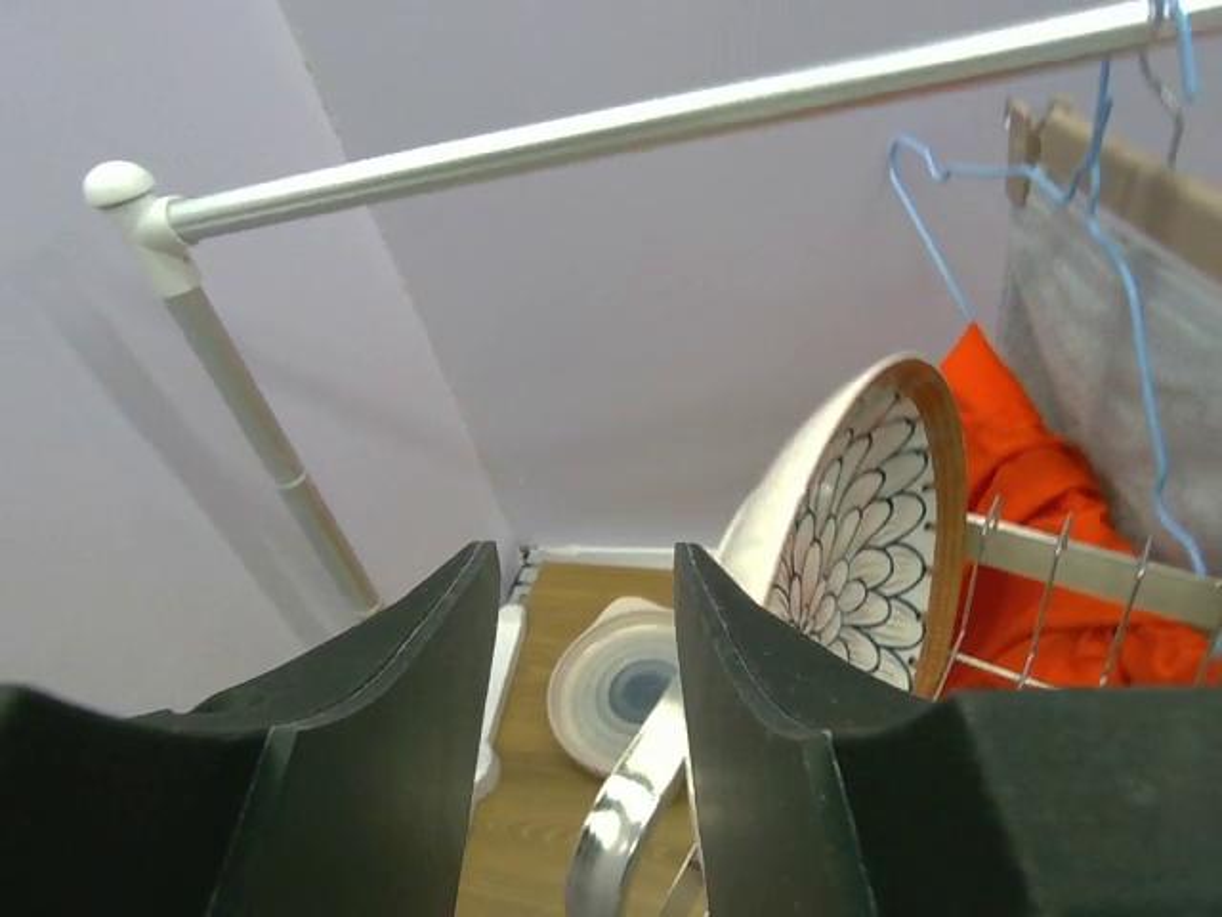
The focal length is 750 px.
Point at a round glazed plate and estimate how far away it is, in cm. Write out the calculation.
Pixel: (608, 682)
Edges: (564, 747), (658, 606)
Apparent size = √((658 - 564)² + (747 - 606)²) = 169 px
Physical size ≈ 17.3 cm
Depth = focal length · physical size / apparent size = 750 · 17.3 / 169 = 76.8 cm
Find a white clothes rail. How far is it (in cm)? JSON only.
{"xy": [159, 224], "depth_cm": 35.6}
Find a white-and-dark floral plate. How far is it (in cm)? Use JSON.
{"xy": [846, 539], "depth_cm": 29.8}
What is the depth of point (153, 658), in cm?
46.6
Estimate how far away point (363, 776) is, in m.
0.07
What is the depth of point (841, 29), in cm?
50.3
